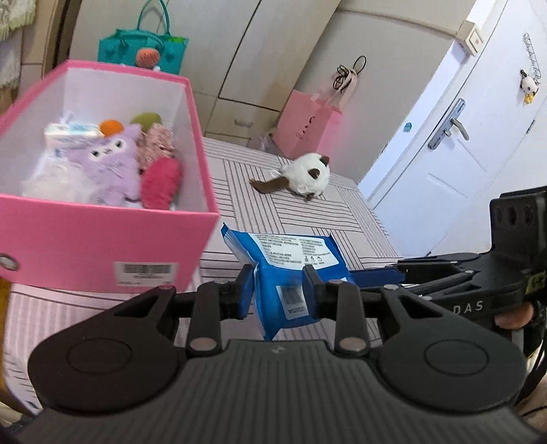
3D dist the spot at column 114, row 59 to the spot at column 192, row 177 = 73.0 cm
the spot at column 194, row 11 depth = 71.6 cm
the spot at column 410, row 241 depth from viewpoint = 121.0 cm
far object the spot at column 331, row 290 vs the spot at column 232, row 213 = The spot at column 232, row 213
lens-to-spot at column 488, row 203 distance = 112.1 cm
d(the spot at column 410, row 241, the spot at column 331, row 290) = 130.2 cm
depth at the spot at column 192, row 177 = 22.1 cm
